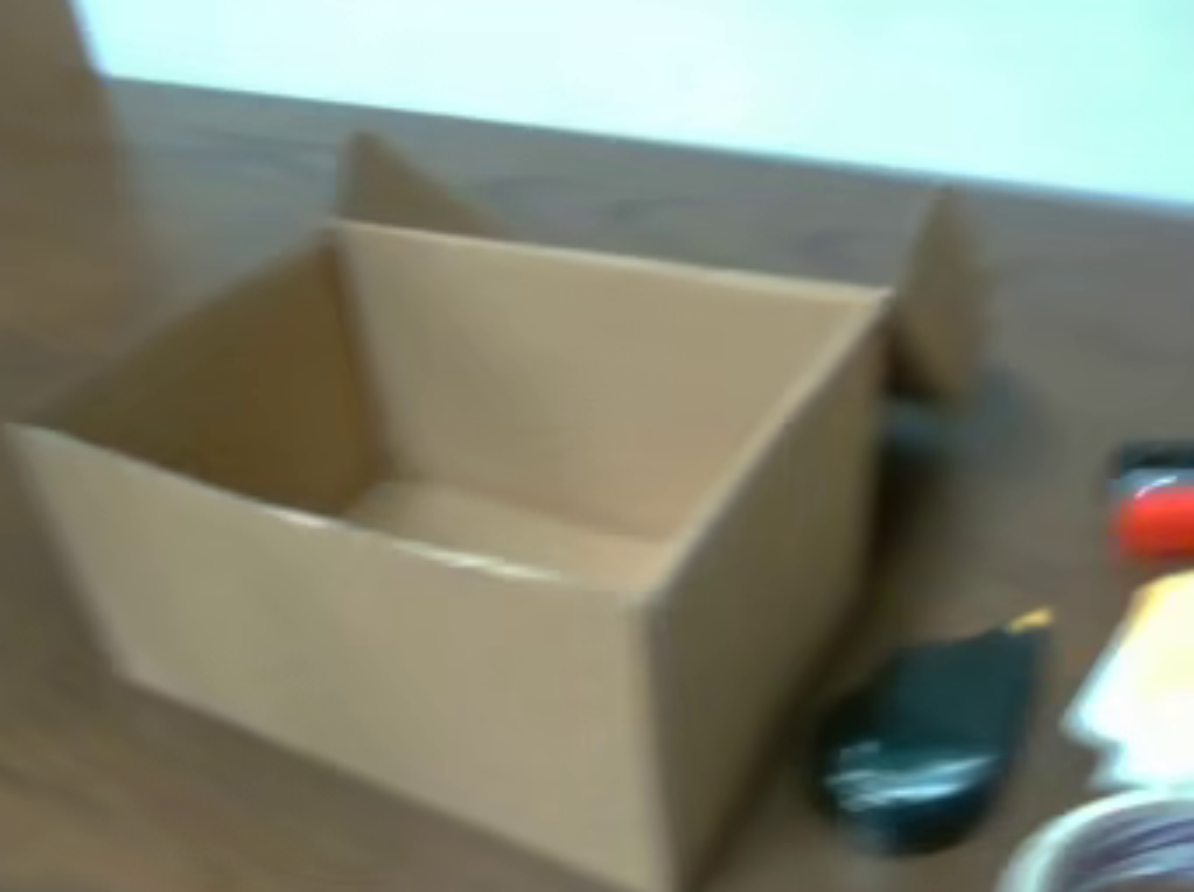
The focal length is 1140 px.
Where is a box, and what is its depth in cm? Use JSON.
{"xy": [456, 494], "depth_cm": 42.4}
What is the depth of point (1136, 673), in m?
0.30
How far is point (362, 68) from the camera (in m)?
0.81
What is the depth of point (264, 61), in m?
0.86
